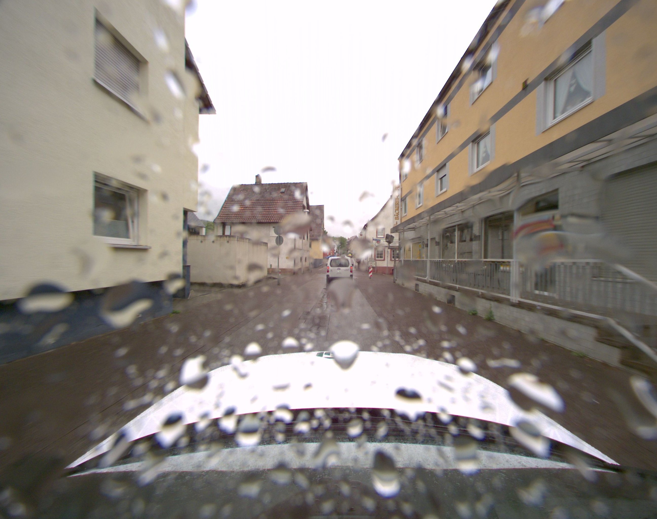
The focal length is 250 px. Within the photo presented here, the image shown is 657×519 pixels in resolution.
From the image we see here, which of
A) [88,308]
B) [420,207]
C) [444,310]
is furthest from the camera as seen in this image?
[420,207]

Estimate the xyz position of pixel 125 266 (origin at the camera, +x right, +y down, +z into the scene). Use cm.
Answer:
(-415, 17, 492)

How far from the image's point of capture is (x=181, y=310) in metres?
6.66

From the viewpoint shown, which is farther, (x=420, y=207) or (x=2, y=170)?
(x=420, y=207)

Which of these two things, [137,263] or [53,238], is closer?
[53,238]

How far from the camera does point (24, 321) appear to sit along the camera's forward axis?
3412 millimetres

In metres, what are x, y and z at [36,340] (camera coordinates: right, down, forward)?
(-4.28, 1.18, 3.55)

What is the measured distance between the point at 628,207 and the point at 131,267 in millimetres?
9597

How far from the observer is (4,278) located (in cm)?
312

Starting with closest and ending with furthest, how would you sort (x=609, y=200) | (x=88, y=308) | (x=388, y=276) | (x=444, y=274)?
(x=88, y=308)
(x=609, y=200)
(x=444, y=274)
(x=388, y=276)

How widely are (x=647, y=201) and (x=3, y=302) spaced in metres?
9.87

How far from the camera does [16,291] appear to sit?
10.7 ft

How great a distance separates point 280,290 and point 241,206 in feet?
57.1

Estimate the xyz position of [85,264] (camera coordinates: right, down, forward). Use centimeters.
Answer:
(-416, 11, 413)

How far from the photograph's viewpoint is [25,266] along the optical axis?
3336mm

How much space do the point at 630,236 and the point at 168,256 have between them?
379 inches

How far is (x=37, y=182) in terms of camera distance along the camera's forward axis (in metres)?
3.48

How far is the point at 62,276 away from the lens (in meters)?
3.80

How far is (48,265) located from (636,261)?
956cm

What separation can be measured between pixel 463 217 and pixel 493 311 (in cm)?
530

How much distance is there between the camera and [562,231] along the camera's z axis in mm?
5662

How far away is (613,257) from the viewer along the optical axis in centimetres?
470

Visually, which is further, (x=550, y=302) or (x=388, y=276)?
(x=388, y=276)
